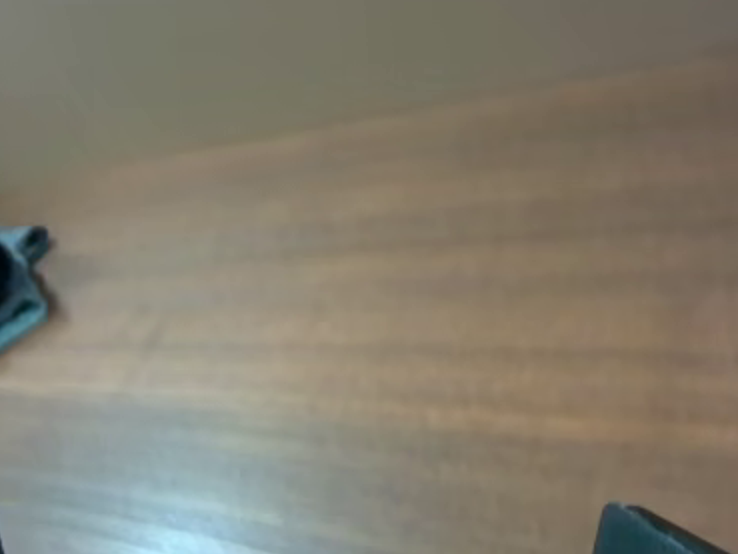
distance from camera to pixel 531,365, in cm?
Roughly 33.6 cm from the viewpoint.
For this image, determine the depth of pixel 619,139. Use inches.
I'd estimate 18.9 in.
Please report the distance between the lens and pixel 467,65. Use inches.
Estimated at 23.5 in.
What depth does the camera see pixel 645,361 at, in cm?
It's about 31.6 cm away.
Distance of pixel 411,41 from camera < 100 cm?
Yes
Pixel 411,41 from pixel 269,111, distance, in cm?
Around 17.5 cm, point to point.
